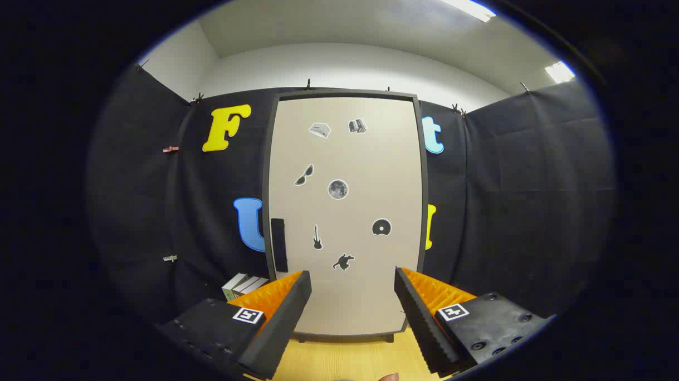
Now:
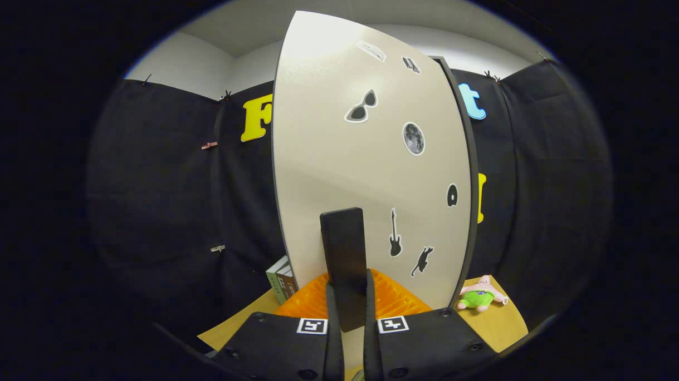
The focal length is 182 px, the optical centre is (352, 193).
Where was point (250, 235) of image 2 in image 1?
[202, 246]
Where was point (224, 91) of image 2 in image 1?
[198, 93]
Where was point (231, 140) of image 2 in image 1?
[192, 147]
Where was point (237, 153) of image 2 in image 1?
[197, 162]
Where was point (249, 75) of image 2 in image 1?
[225, 81]
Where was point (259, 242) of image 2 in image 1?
[211, 256]
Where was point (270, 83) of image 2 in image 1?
[242, 94]
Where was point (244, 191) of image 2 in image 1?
[198, 202]
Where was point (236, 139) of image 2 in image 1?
[197, 147]
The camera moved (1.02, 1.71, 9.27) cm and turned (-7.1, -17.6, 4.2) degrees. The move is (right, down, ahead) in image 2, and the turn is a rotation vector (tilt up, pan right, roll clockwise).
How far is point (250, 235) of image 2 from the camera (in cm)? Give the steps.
Same point in image 1: (202, 246)
Lens distortion: too large to triangulate
Depth ≈ 87.0 cm
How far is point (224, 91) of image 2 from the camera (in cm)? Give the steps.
Same point in image 1: (198, 93)
Lens distortion: too large to triangulate
Depth ≈ 96.6 cm
